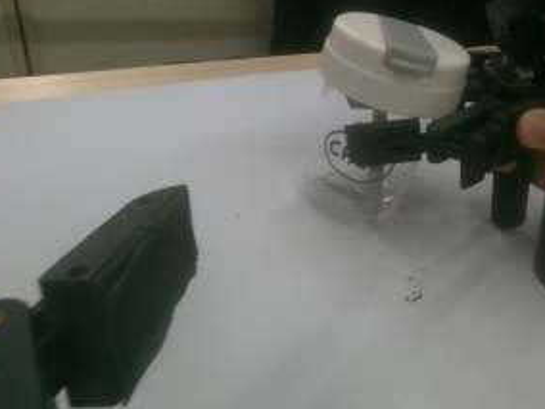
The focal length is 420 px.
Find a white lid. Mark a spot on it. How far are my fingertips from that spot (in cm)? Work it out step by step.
Where the fingertips would meet: pixel (360, 206), depth ≈ 11.4 cm
White lid: pixel (394, 64), depth ≈ 20.1 cm
Ahead = object depth − fingertip depth = 20.1 − 11.4 = 8.7 cm
Right of the fingertips ≈ 2.4 cm
Down from the fingertips ≈ -6.3 cm
Straight-line distance = √(ahead² + right² + down²) = √(8.7² + 2.4² + (-6.3)²) = 11.0 cm
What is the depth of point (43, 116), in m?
0.312
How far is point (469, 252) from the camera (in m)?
0.272
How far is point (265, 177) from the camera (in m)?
0.300
